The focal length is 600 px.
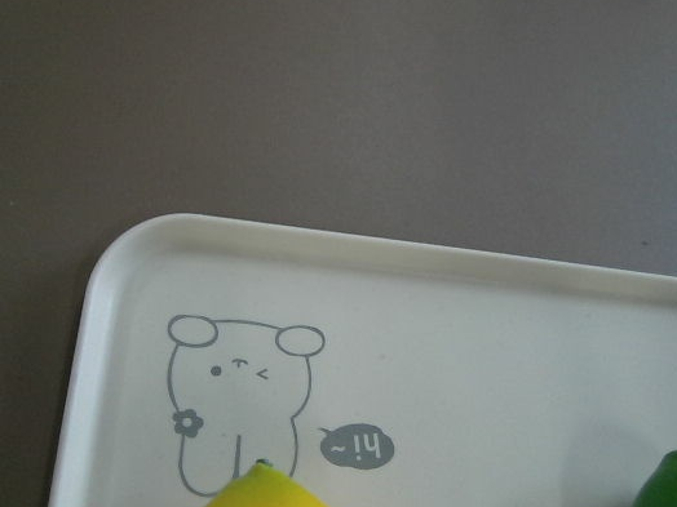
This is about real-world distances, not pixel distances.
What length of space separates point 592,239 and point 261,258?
15.8 centimetres

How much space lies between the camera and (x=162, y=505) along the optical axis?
203 millimetres

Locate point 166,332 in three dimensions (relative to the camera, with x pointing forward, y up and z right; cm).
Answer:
(22.2, -2.9, -6.4)

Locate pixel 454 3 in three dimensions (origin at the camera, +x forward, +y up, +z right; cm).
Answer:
(31.8, 13.2, 6.0)

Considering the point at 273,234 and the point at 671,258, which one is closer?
the point at 273,234

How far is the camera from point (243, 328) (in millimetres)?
230

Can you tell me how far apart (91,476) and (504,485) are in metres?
0.153

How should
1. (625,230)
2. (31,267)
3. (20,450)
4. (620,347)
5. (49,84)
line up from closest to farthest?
(20,450), (31,267), (49,84), (620,347), (625,230)

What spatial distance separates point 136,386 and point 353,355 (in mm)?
83

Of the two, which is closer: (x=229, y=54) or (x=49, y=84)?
(x=49, y=84)

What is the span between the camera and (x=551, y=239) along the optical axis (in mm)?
284

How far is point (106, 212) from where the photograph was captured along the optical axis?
23.3 cm

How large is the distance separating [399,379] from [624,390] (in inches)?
4.03

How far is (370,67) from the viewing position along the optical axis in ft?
0.953

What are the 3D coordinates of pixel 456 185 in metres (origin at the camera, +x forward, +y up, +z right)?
(0.281, 0.032, 0.054)

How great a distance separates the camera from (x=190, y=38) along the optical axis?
270 millimetres

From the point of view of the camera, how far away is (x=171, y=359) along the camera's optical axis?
0.219 metres

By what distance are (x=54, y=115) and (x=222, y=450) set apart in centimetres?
15.0

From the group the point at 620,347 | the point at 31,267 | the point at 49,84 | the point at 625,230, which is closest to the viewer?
the point at 31,267

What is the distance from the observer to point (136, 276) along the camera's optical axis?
224 millimetres

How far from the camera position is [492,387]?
0.818 ft

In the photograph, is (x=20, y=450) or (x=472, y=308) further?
(x=472, y=308)

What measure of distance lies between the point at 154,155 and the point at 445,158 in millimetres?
132
